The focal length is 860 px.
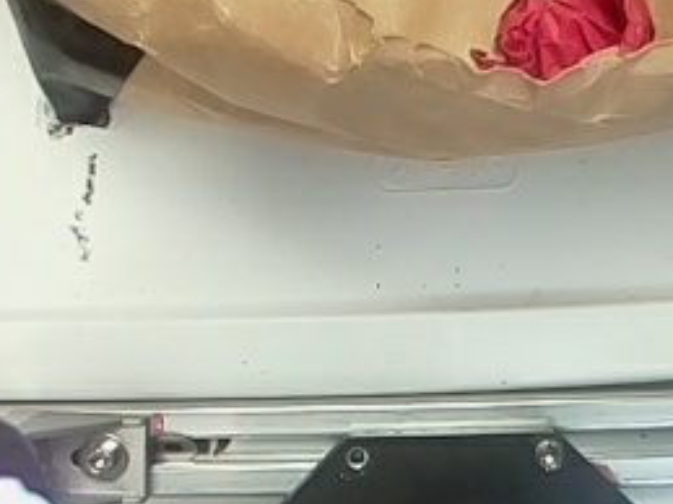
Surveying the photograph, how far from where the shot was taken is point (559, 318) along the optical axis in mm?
284

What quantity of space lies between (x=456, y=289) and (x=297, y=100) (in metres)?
0.125

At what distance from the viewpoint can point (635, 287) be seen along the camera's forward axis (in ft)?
0.935

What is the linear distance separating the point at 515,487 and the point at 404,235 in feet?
0.283

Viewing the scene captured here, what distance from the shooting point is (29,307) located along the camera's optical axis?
0.291 meters

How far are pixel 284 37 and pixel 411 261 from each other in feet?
0.441

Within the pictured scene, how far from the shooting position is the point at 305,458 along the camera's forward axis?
28.8cm

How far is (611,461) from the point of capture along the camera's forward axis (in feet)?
0.922

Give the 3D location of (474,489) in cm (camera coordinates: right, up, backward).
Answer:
(4.3, -7.4, -27.1)

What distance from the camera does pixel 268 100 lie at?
18.6 centimetres

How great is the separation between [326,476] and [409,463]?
2.6 cm

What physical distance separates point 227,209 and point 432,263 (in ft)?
0.232

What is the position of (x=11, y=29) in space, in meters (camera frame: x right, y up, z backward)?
(-0.113, 0.076, -0.290)

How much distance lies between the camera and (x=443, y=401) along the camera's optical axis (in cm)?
28.5

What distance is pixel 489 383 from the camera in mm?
286

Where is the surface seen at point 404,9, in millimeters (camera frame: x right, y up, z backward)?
(23, 82, -286)

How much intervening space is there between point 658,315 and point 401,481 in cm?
10.0

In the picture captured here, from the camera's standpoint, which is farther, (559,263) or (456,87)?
(559,263)

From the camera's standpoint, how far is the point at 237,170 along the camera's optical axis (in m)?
0.288
